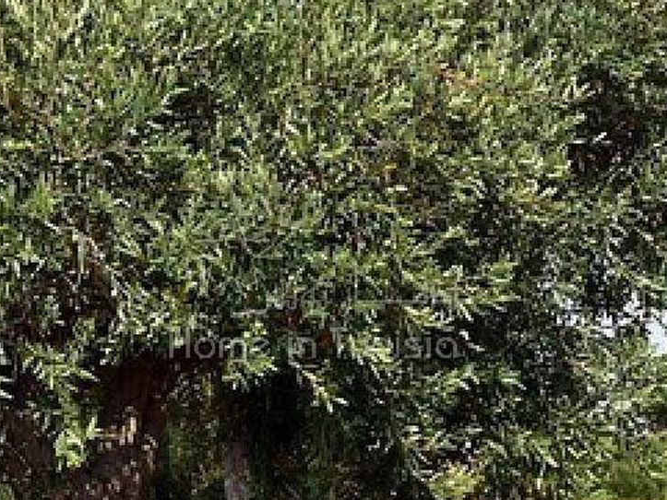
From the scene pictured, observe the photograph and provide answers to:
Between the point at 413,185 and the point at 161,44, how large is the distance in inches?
57.8

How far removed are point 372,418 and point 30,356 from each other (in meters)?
2.03

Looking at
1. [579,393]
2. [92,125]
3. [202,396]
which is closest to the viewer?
[92,125]

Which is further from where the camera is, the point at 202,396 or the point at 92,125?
the point at 202,396

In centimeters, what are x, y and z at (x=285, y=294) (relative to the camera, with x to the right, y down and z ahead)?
(-24, 22, 827)

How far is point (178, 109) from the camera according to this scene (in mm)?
8743

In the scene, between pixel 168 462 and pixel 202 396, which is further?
pixel 168 462

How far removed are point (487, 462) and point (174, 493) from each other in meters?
18.5

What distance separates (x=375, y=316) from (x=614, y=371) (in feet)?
6.13

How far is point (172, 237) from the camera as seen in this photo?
804cm

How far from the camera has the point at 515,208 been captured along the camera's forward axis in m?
8.98

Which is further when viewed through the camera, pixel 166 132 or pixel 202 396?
pixel 202 396

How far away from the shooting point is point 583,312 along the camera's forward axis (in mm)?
10080

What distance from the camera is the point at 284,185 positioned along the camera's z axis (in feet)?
27.6

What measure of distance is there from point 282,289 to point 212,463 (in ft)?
46.9

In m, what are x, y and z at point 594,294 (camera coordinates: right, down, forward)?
(1.60, 0.27, 10.32)

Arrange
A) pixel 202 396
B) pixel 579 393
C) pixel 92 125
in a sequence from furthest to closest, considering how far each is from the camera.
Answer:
pixel 202 396 → pixel 579 393 → pixel 92 125

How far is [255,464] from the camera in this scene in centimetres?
1303

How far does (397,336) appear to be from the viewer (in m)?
8.89

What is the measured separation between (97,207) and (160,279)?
539 millimetres

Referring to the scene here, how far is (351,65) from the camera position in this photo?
8688 millimetres

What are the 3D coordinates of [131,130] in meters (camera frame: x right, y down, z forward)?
(-0.96, -0.56, 7.97)

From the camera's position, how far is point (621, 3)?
10088mm
